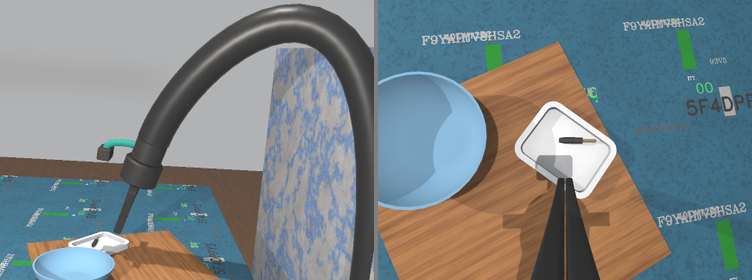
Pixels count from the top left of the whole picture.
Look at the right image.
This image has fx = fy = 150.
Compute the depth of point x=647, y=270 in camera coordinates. It's about 189 mm away.
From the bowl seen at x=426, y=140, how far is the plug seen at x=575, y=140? I get 181 mm.
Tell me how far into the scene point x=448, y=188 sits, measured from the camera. 163 mm, roughly.
